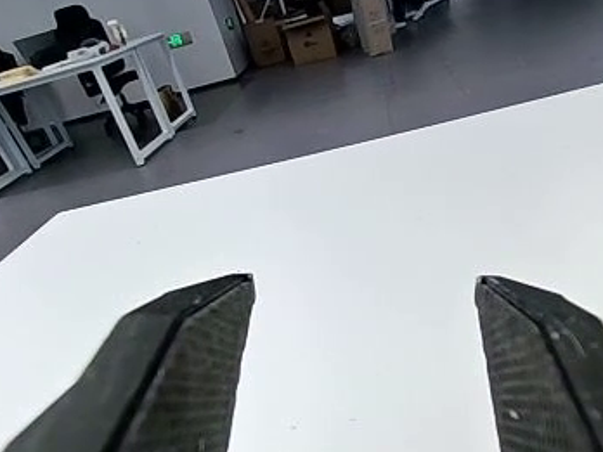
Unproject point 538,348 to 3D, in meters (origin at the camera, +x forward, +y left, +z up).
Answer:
(0.065, -0.031, -0.016)

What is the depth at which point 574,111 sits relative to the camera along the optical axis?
433 millimetres

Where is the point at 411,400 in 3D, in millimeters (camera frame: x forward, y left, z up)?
(215, -47, -75)

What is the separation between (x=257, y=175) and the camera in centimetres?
52.9

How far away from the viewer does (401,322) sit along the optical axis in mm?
262

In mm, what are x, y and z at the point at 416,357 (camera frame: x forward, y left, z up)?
(237, -54, -62)

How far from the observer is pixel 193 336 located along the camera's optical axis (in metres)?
0.075

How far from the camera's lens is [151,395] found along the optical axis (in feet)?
0.206

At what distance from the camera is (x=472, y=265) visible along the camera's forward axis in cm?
28.7

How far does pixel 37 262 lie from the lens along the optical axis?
50.4cm

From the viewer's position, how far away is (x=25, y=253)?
53.2 cm

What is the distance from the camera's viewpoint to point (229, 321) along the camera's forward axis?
0.289 feet
